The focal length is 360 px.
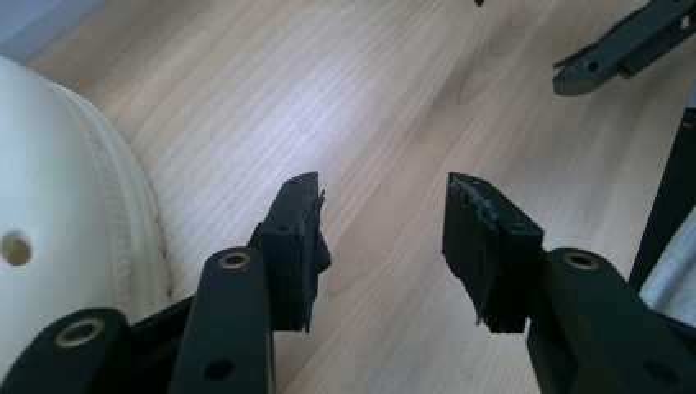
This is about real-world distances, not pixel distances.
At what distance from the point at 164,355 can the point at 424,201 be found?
0.138 m

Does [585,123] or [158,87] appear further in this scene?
[585,123]

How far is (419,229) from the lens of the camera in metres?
0.173

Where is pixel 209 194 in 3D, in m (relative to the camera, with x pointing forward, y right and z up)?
(0.158, -0.062, 0.001)

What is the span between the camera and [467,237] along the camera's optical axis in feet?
0.309

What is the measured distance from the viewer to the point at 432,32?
21.4cm

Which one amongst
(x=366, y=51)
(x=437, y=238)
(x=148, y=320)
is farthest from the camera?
(x=366, y=51)

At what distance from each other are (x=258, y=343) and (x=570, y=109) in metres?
0.236

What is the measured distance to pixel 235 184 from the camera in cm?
16.2

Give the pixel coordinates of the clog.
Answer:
(50, 214)

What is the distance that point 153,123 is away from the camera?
163mm

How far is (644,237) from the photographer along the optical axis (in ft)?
0.656

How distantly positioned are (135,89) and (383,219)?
0.433ft

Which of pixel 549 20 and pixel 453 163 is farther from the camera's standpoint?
pixel 549 20

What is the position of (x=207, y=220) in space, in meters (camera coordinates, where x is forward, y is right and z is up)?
(0.155, -0.061, -0.010)

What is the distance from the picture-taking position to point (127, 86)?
16.6 cm

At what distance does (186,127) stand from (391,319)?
12.9cm

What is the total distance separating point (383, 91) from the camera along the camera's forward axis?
0.637 feet
